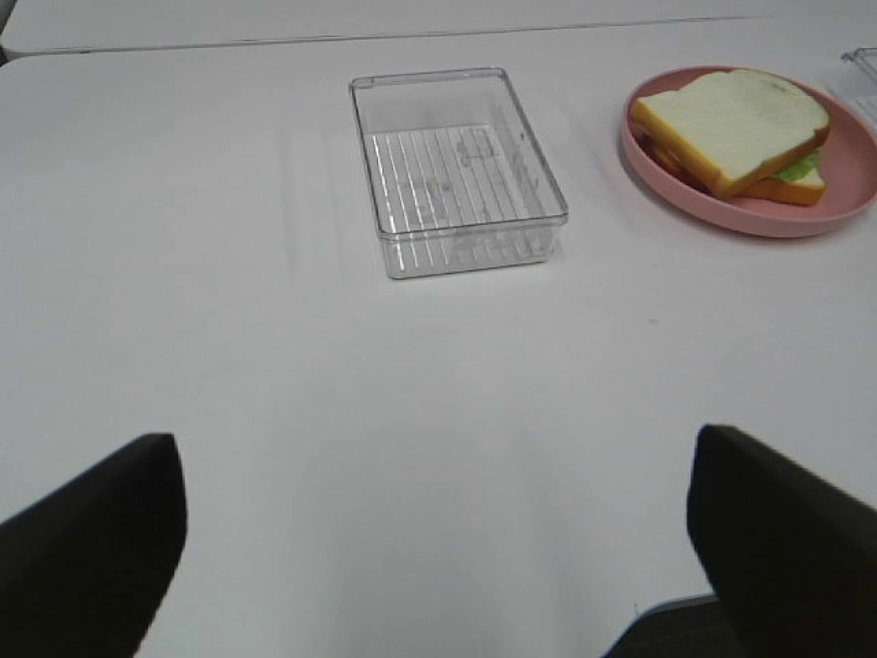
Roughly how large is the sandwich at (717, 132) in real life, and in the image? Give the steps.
Physical size ~ 14.1 cm
Opposite edges: (643, 128), (825, 139)
Apparent size = sqrt((825 - 643)**2 + (139 - 128)**2) = 182 px
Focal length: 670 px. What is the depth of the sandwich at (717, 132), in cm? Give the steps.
Depth = focal length * physical size / apparent size = 670 * 14.1 / 182 = 51.9 cm
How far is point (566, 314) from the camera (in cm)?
47.0
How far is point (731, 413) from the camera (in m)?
0.42
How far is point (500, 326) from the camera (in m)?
0.46
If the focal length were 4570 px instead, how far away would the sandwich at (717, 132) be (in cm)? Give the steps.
Depth = focal length * physical size / apparent size = 4570 * 14.1 / 182 = 354.0 cm
